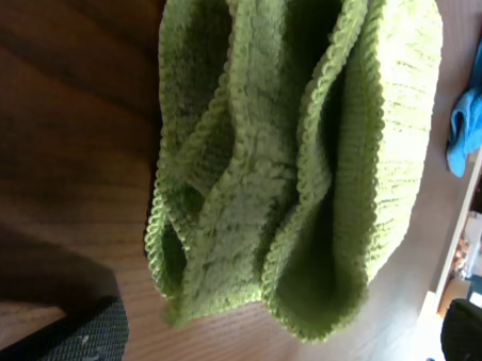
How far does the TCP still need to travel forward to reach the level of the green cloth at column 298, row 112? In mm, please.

Approximately 6 millimeters

